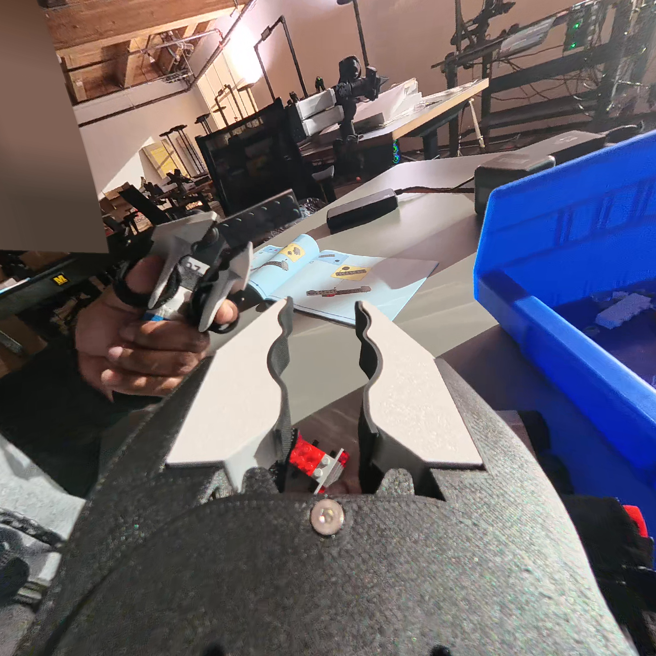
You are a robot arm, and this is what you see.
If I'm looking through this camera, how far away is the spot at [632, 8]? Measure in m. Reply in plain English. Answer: In camera coordinates, the spot at [632, 8] has a depth of 1.588 m.
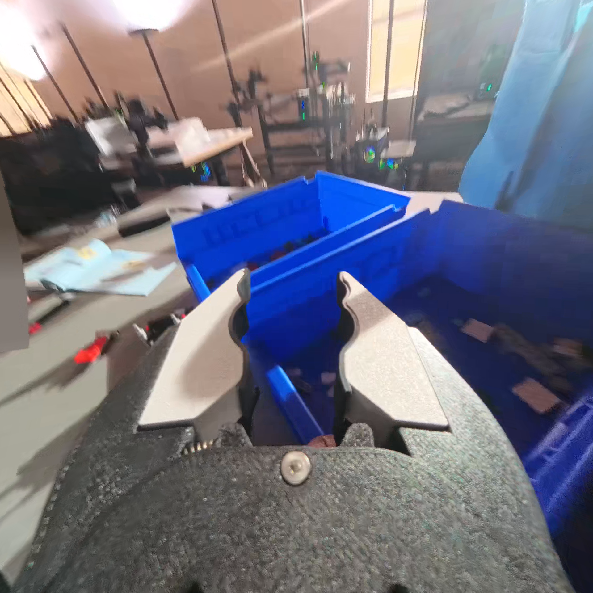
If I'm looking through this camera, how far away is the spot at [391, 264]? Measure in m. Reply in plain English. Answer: In camera coordinates, the spot at [391, 264] has a depth of 0.305 m.
